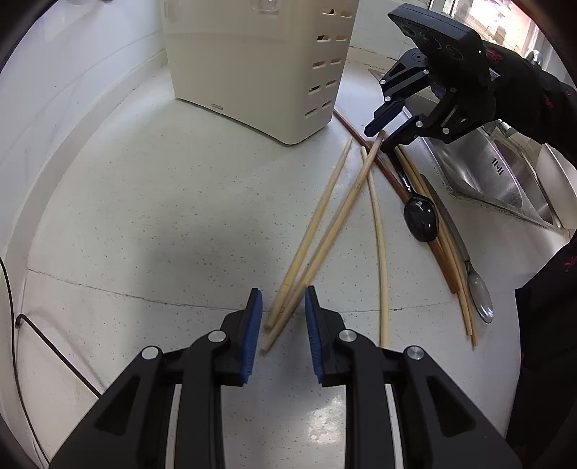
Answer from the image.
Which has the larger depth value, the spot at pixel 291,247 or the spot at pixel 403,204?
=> spot at pixel 403,204
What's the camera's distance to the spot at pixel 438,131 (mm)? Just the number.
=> 153
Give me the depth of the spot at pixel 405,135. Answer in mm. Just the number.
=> 176
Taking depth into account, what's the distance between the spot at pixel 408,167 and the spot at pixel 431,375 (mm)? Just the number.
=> 202
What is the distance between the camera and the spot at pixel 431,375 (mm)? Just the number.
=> 52
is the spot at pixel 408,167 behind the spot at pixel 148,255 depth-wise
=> yes
